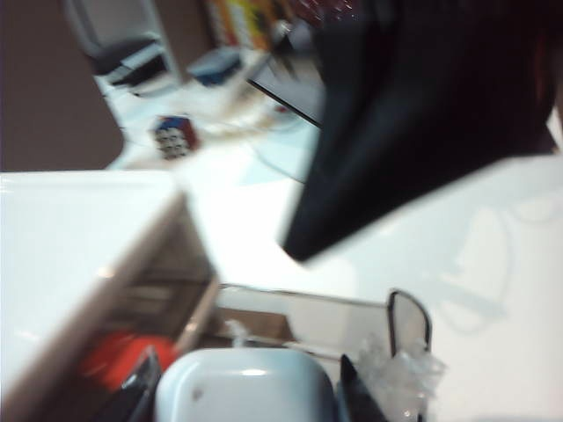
[request] Which is further into the scene, the point at (x=158, y=386) or the point at (x=200, y=54)?
[reply] point at (x=200, y=54)
[request] Find the distance between the point at (x=449, y=341) and the camera. Report lengths in m. Number only.
[reply] 0.343
[request] Along the viewing direction, how far away is the point at (x=103, y=381), in m? Number only.
[reply] 0.125
